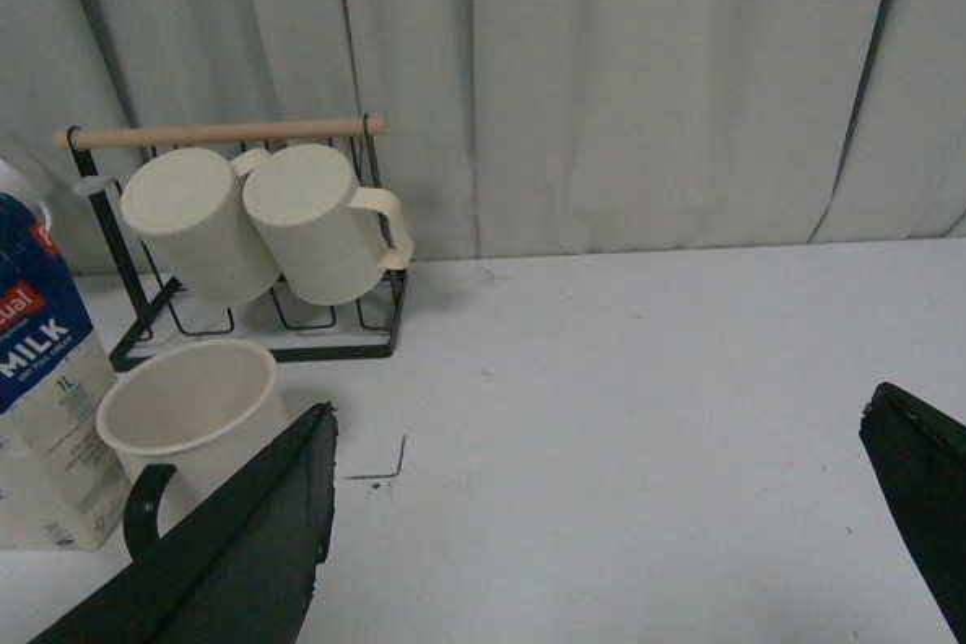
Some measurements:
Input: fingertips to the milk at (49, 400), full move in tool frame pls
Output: 258 millimetres left / 164 millimetres down / 180 millimetres forward
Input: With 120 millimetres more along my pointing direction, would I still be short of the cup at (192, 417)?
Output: Yes
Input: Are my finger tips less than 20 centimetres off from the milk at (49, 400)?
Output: No
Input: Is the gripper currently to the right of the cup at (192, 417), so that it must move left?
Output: Yes
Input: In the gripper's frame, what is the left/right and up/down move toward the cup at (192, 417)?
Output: 221 millimetres left / 225 millimetres down
